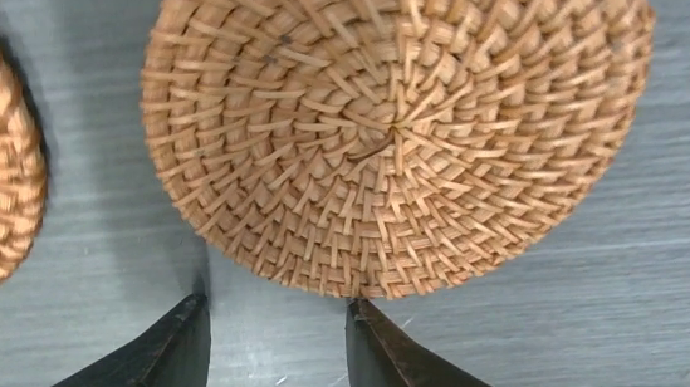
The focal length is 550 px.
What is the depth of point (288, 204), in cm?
11.5
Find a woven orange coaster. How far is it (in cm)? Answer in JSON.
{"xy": [395, 79], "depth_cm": 10.2}
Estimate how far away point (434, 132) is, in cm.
10.8
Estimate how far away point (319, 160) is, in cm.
11.1
